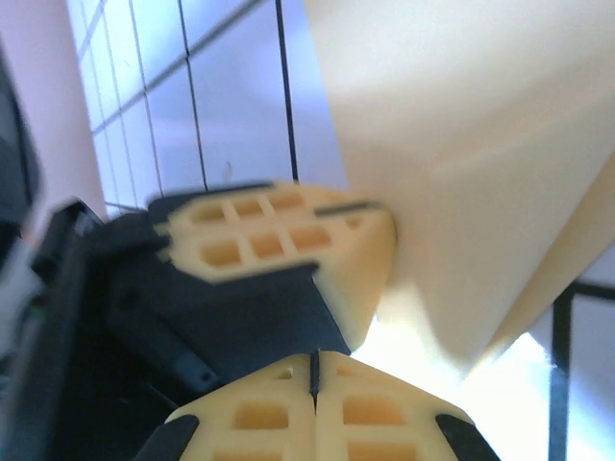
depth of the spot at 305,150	150mm
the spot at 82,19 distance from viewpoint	457mm
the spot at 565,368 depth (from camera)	86mm
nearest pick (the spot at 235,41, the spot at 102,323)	the spot at 102,323
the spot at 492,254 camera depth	96mm
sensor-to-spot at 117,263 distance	98mm
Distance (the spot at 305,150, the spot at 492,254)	82mm
